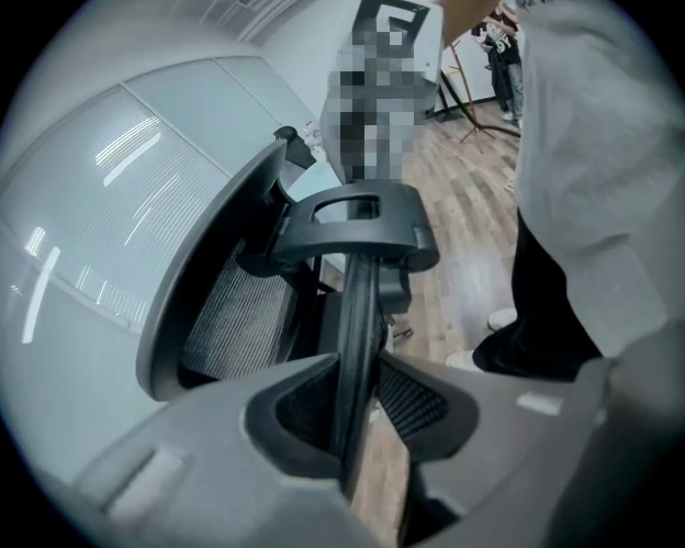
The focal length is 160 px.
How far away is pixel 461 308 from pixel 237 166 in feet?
6.477

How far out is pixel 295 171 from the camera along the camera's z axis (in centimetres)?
171.3

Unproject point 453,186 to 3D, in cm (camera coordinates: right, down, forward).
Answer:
(110.0, -88.1, 134.2)

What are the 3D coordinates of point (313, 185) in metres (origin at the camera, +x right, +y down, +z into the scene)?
(-0.203, -0.613, 1.058)

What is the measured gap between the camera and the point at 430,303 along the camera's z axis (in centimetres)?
104.0

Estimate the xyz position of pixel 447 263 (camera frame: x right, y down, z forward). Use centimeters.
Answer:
(77.0, -8.2, 109.1)

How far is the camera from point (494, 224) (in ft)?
3.146

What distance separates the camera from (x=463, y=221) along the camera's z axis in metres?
1.136

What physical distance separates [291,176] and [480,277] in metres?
1.993

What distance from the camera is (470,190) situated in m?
1.207

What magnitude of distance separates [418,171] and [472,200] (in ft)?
2.877

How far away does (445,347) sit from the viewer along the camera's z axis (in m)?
0.858

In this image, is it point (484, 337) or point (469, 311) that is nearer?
point (484, 337)

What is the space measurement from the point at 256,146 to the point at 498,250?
2.234 meters

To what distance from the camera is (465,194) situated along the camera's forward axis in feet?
4.000

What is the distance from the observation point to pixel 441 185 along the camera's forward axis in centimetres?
144.3

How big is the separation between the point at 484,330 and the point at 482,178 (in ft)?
4.664

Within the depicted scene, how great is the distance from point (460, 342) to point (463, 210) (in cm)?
108.0

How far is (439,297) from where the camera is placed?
1.021m
